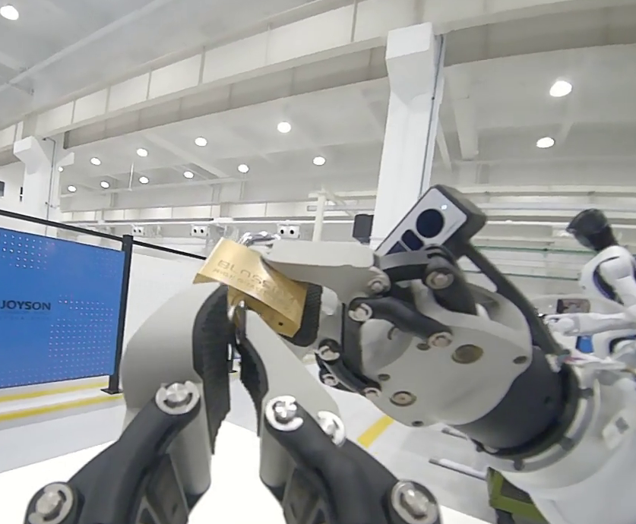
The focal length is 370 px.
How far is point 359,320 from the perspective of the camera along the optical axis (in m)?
0.159

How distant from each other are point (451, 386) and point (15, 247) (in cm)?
231.6

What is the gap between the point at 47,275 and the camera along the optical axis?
6.219ft

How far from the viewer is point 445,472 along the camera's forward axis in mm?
2057

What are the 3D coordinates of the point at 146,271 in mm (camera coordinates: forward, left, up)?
(2587, 1284, -54)

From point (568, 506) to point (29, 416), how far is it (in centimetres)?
231.5

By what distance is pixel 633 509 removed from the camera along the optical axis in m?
0.182

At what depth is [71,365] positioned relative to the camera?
203.2 centimetres

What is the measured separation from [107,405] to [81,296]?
0.727 metres

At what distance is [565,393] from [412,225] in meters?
0.126

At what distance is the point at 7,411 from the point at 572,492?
237.8cm

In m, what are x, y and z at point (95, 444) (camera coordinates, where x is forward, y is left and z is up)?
(1.519, 1.090, -0.896)

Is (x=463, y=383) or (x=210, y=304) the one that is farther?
(x=463, y=383)

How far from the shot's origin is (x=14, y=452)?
4.122 ft

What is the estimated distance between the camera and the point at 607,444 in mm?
175

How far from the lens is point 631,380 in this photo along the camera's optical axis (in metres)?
0.181

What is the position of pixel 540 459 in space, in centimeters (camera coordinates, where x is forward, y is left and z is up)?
(18.4, -11.0, -9.7)

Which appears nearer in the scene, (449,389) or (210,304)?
(210,304)

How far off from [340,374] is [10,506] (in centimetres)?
42.4

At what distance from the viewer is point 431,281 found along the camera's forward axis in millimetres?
157
